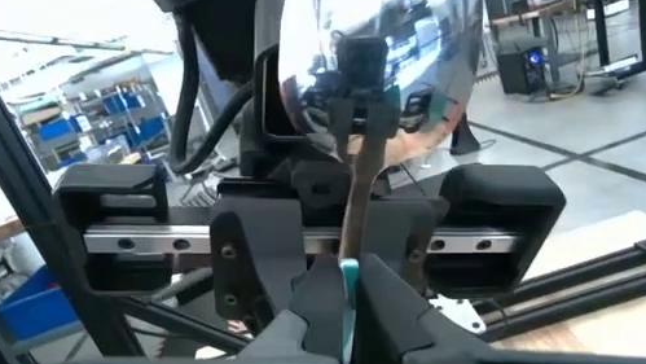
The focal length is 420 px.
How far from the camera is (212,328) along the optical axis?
0.502 metres

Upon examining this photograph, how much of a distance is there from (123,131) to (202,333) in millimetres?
4586

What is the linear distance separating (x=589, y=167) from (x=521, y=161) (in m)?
0.487

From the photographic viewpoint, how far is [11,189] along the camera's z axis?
16.71 inches

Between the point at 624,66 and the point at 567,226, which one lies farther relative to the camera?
the point at 624,66

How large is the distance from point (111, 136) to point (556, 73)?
466.5cm

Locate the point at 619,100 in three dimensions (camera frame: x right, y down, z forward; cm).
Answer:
(248.9, -68.2, 366.9)

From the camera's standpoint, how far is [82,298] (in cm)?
46.6

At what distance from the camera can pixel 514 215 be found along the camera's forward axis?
0.178 metres

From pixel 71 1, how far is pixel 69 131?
1308mm

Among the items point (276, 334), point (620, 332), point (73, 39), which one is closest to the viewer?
point (276, 334)

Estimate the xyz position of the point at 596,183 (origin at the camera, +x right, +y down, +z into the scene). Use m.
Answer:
(1.617, 0.011, 2.557)

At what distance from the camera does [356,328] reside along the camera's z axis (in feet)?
0.295

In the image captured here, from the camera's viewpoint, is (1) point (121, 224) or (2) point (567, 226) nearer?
(1) point (121, 224)

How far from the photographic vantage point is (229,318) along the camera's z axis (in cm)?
15.8

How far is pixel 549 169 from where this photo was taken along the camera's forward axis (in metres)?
2.926

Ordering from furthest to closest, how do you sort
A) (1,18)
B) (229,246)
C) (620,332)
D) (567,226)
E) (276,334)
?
(1,18) → (567,226) → (620,332) → (229,246) → (276,334)

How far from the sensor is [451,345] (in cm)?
6.1

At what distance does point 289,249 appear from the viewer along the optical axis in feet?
0.462

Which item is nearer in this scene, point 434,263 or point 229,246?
point 229,246

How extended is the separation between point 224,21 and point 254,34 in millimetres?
14

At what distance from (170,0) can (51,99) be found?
4.900 metres

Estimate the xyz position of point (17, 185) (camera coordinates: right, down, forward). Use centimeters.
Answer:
(-32.4, 0.4, 42.6)
